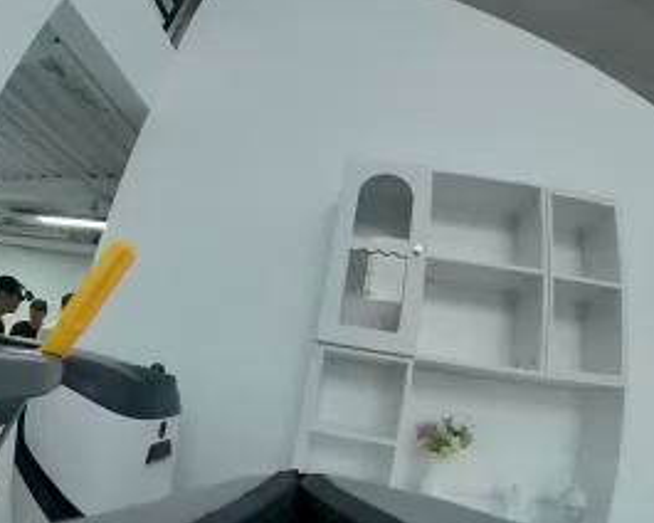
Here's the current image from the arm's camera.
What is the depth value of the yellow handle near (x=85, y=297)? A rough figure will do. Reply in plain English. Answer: 21 cm.
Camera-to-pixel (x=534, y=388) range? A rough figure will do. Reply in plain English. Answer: The depth is 118 cm.
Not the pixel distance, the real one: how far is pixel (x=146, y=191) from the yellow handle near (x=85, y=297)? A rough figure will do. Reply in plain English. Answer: Around 165 cm.
